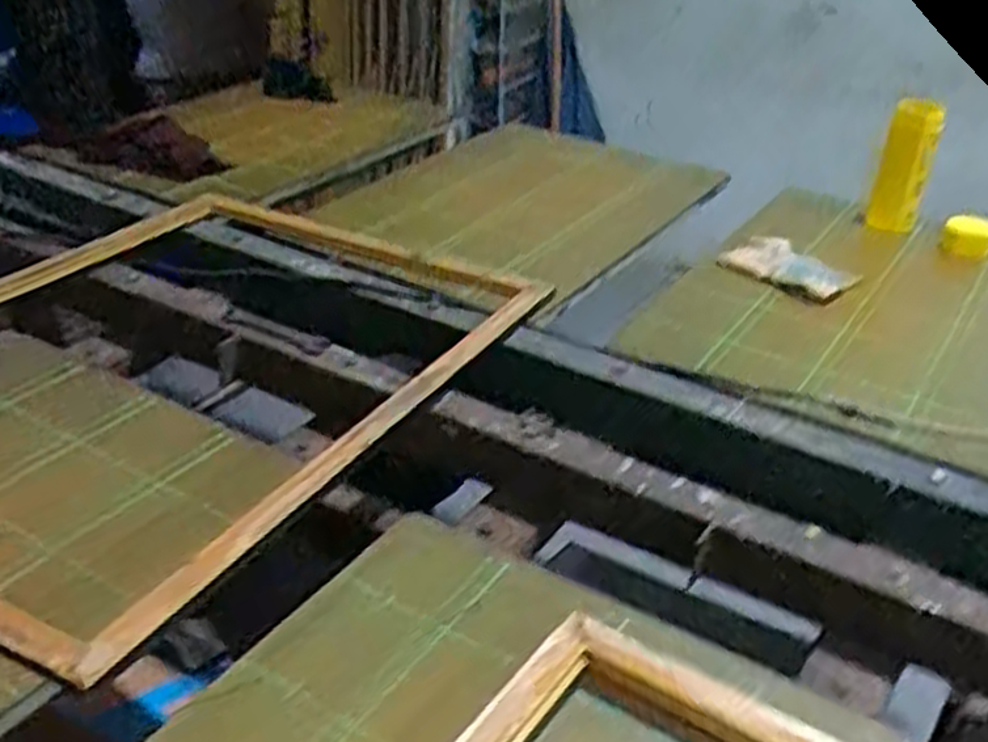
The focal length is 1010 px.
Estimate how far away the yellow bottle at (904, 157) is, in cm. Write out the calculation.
Opposite edges: (924, 98), (884, 231)
Actual span ≈ 17.7 cm
Apparent span = √((924 − 884)² + (231 − 98)²) = 139 px
Distance = focal length × actual span / apparent span = 1010 × 17.7 / 139 = 128.6 cm
